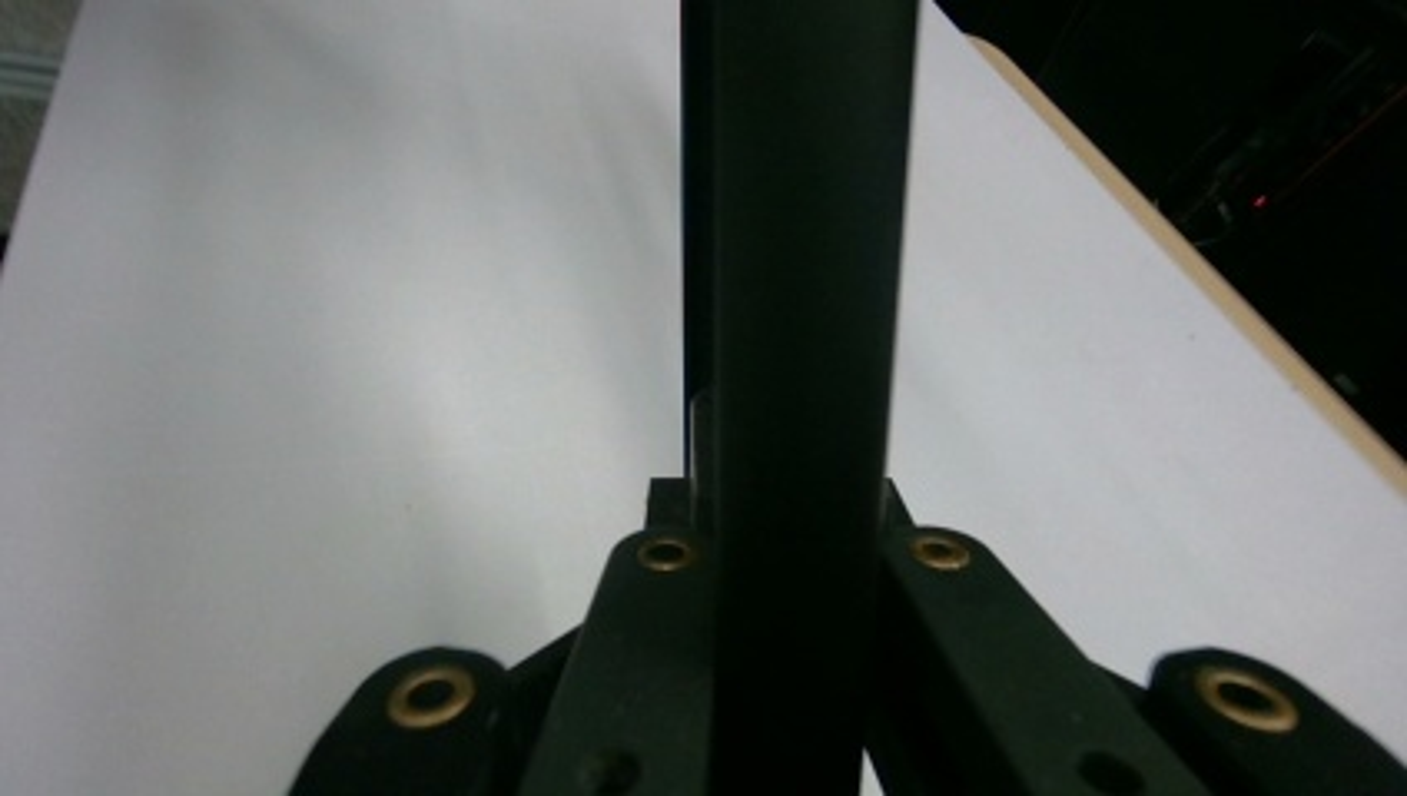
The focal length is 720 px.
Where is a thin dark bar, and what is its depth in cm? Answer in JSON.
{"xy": [814, 58], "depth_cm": 4.2}
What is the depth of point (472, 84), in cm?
27.1
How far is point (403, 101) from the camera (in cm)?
25.0
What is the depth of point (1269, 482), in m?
0.299
